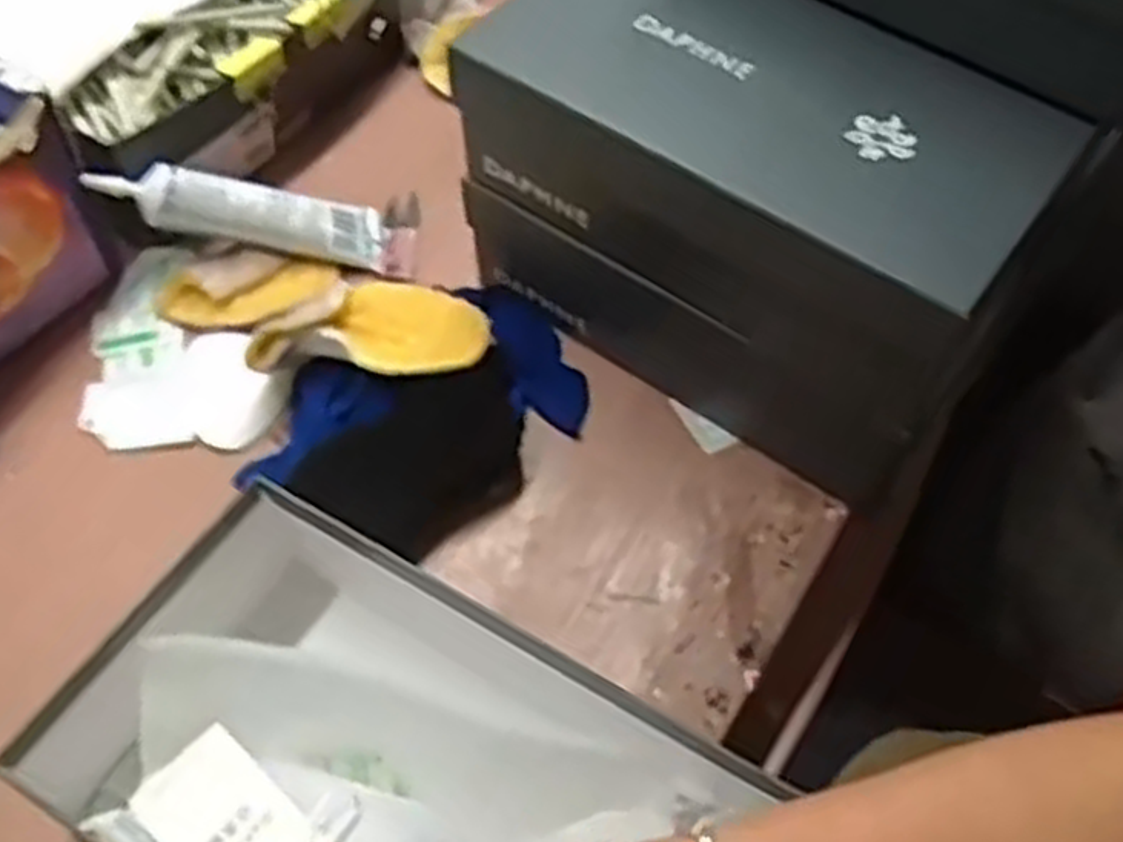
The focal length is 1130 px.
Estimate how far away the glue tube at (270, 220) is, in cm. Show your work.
Opposite edges: (83, 184), (417, 233)
True span ≈ 21.0 cm
Apparent span = √((417 − 83)² + (233 − 184)²) = 338 px
Distance from the camera = focal length × true span / apparent span = 1130 × 21.0 / 338 = 70.2 cm
